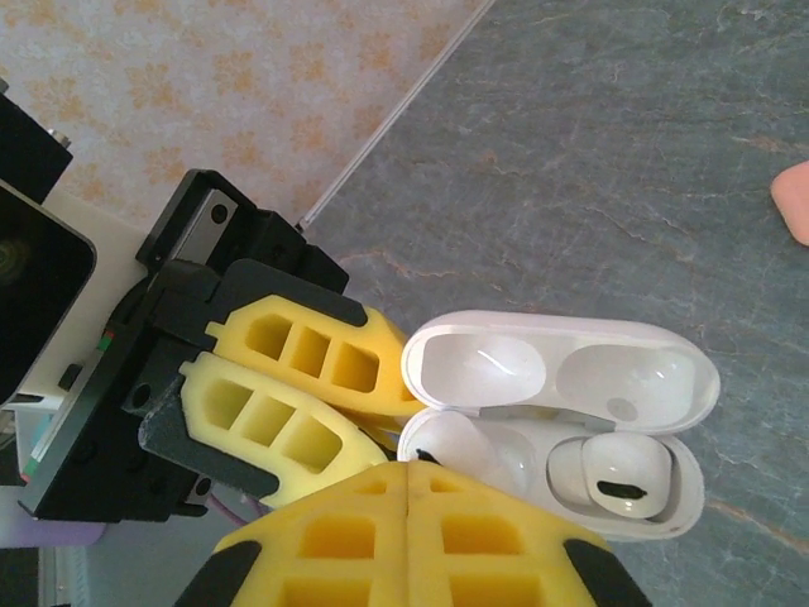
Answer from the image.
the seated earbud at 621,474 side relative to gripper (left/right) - Right.
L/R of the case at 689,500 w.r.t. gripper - Right.
